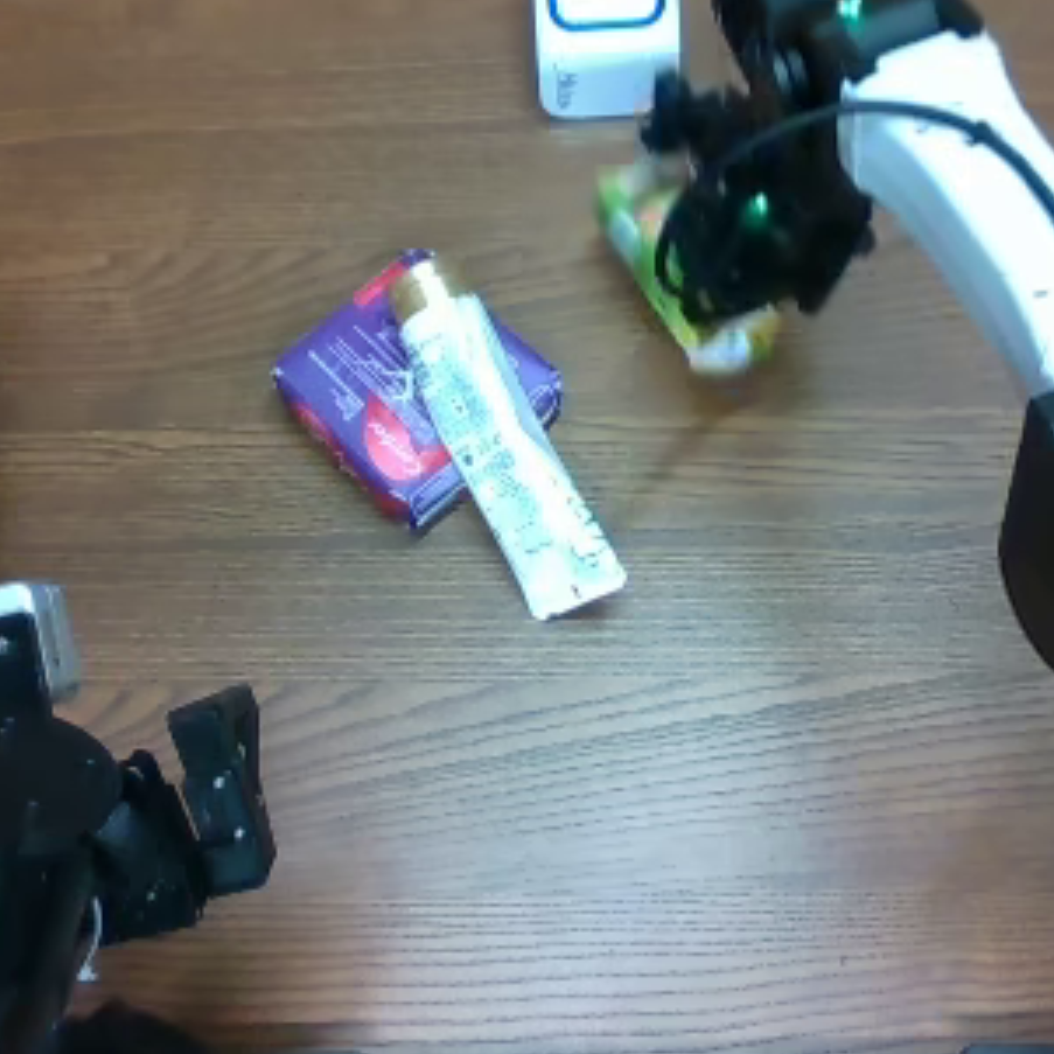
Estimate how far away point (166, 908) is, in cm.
54.5
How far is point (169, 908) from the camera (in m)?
0.55
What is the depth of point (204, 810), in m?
0.56
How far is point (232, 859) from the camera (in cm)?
56.0
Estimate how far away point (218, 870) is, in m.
0.56
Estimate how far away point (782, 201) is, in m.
0.77
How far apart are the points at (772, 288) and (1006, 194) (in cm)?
22.4
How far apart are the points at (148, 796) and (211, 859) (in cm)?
4.4
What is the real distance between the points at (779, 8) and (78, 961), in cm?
47.0
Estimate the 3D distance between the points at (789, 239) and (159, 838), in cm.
42.6
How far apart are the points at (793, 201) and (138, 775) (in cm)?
41.4
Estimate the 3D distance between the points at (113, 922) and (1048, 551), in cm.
35.2
